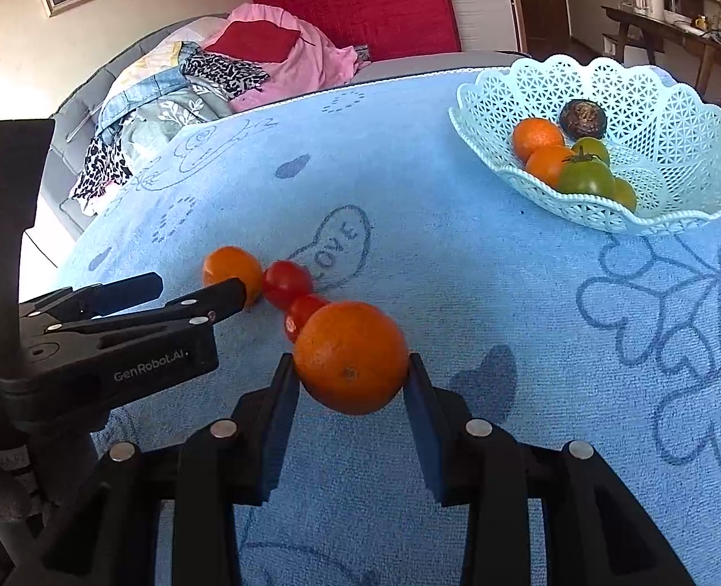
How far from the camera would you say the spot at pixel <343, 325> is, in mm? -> 107mm
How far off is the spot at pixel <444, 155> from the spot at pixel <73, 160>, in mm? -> 1782mm
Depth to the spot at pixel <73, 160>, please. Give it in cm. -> 115.0cm
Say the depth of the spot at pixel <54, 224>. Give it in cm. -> 115.5cm
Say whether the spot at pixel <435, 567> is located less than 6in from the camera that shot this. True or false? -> true
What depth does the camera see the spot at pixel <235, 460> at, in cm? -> 6.9cm
